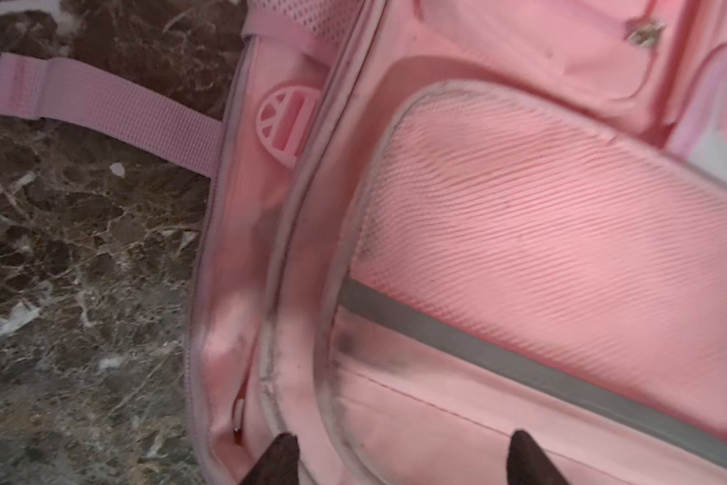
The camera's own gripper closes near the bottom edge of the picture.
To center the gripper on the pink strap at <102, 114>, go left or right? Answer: I'd say left.
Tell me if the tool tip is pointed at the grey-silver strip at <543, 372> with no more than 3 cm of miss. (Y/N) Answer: N
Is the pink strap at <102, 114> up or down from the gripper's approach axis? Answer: It's up.
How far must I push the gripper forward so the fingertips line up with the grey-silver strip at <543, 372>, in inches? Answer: Estimated 1.3 in.
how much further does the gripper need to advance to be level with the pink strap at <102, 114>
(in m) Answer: Approx. 0.117 m.
